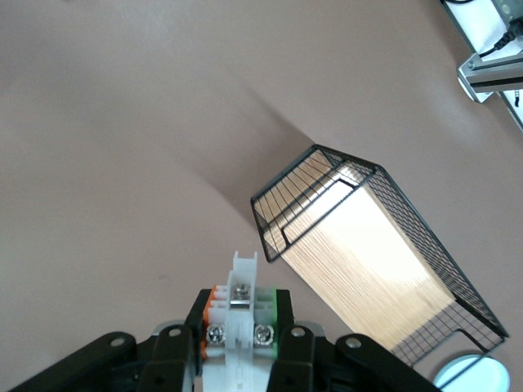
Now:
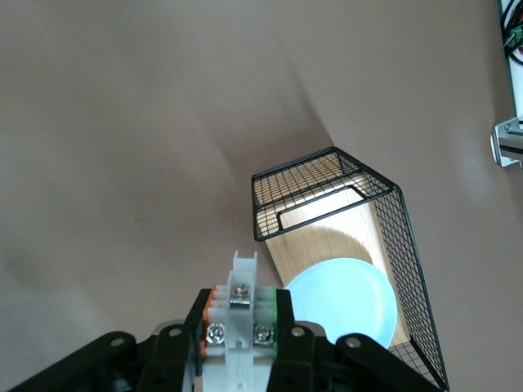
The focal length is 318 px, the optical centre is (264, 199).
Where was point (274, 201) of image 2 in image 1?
[276, 217]
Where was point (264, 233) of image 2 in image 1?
[275, 252]
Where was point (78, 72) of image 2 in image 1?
[62, 165]
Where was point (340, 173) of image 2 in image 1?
[327, 169]
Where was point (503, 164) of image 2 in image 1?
[481, 100]
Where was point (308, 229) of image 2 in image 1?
[316, 231]
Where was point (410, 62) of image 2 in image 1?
[355, 41]
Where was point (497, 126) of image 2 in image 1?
[460, 68]
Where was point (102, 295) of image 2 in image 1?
hidden
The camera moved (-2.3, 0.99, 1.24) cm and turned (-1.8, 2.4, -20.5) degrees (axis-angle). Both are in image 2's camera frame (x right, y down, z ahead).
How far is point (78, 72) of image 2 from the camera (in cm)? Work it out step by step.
Match in image 1: (62, 165)
Lens distortion: small
Without the rotation = (62, 165) rotated by (1.8, -2.4, 20.5) degrees = (69, 81)
Parallax in x = 69 - 78 = -9 px, too small to triangulate
Depth by eye ~ 49.8 cm
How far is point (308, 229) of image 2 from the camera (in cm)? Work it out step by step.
Match in image 1: (316, 231)
Lens distortion: small
Without the rotation = (316, 231) rotated by (1.8, -2.4, 20.5) degrees = (290, 235)
Parallax in x = 290 - 308 = -18 px
Pixels from centre = 290 - 264 = 26 px
Depth = (focal length * move right - pixels from centre * move ahead) / parallax = (318 * (-2.3) - 26 * 1.24) / (-18) = (-731.4 - 32.24) / (-18) = -763.64 / (-18) = 42.4 cm
